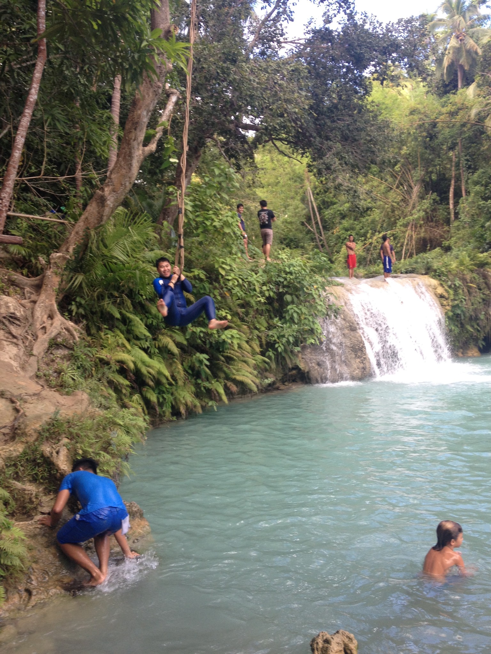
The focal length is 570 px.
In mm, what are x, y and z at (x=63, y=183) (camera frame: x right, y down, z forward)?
(-3523, -2774, 11125)

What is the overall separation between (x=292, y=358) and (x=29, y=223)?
675cm

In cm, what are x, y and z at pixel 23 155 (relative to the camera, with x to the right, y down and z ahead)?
(-409, -316, 1062)

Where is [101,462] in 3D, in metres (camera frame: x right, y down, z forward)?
(-1.58, 1.49, 6.30)

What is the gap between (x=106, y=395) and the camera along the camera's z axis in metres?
8.48

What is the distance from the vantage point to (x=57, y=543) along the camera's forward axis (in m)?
5.26

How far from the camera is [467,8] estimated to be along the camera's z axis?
38156 mm

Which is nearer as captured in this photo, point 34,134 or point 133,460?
point 133,460

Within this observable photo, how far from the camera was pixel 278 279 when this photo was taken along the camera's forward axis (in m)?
13.7

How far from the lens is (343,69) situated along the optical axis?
17.0m

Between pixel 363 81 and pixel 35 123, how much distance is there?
34.8 feet

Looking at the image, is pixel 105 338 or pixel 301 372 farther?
pixel 301 372

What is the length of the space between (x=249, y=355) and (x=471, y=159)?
20.6 m

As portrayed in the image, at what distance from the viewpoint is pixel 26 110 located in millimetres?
8227

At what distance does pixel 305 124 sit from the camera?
15.4 meters

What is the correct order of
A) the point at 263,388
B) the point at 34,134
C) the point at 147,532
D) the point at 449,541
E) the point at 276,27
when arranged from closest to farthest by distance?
the point at 449,541, the point at 147,532, the point at 34,134, the point at 263,388, the point at 276,27

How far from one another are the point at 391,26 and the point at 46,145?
38.0 feet

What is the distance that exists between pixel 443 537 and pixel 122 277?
678cm

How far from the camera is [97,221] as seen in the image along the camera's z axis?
9.43 m

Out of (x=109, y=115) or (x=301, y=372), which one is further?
(x=301, y=372)

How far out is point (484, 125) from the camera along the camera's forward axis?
992 inches

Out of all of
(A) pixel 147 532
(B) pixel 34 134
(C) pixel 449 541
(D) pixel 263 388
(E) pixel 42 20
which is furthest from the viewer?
(D) pixel 263 388

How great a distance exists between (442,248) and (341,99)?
1372cm
